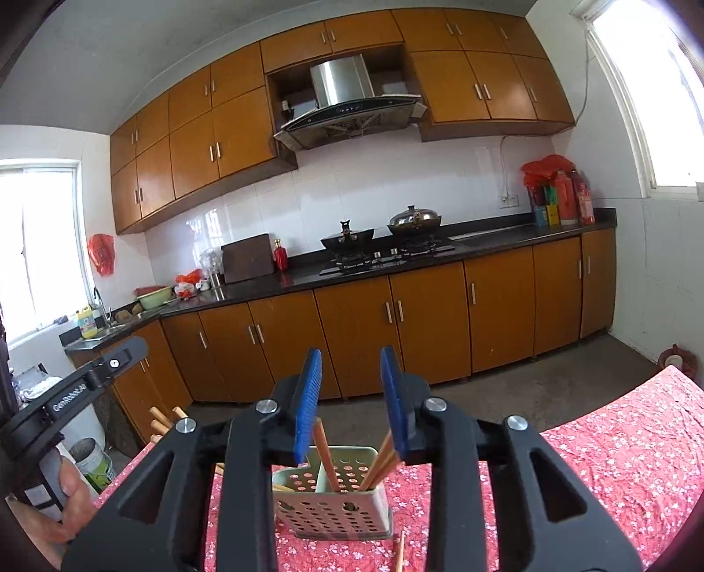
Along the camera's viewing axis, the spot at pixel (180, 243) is 2.013 metres out.
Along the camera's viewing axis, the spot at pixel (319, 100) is 1.376 metres out.
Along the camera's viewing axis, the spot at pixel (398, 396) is 0.083 metres out.
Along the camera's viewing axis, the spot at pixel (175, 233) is 2.000 metres out.
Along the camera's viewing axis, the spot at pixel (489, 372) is 1.443 metres out.
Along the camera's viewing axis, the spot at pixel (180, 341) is 1.543 metres out.
